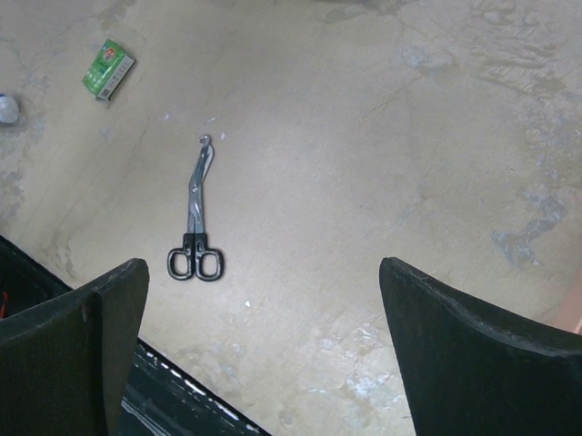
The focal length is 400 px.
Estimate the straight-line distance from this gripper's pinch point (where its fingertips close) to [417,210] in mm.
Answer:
216

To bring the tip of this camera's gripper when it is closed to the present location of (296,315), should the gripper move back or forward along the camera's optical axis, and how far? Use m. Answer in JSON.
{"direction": "forward", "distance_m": 0.210}

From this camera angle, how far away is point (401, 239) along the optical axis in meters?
0.334

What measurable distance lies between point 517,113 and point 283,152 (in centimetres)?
19.1

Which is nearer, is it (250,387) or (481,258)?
(481,258)

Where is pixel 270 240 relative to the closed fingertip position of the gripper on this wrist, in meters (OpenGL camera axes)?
(-0.009, -0.003, -0.220)

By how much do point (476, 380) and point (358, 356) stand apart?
0.887 ft

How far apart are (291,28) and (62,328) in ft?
1.168

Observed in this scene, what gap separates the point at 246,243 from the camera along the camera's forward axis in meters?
0.377

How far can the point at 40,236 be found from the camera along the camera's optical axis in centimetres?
46.2

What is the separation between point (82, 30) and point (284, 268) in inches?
14.64

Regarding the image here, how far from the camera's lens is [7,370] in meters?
0.066

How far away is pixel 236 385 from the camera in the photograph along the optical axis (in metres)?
0.374

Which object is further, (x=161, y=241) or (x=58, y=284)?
(x=58, y=284)

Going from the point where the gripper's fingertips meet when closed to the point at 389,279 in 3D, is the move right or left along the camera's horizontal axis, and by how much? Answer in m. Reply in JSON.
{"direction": "right", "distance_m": 0.045}

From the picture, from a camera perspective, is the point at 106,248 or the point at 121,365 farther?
the point at 106,248

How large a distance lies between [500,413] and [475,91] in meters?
0.302

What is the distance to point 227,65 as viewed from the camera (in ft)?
1.285

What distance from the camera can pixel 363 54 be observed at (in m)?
0.351

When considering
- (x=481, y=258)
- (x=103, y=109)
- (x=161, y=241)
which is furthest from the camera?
(x=103, y=109)

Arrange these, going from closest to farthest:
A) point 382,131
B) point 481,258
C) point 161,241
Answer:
point 481,258 → point 382,131 → point 161,241

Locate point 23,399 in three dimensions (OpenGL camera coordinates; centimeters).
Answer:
(-5.0, -3.4, -7.0)

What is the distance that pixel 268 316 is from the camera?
367 mm

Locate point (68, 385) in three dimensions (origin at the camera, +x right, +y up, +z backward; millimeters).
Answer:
(-51, -39, -87)

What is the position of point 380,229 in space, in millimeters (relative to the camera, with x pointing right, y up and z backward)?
(75, -10, -339)

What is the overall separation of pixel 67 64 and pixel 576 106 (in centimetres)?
51.4

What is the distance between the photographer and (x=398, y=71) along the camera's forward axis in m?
0.341
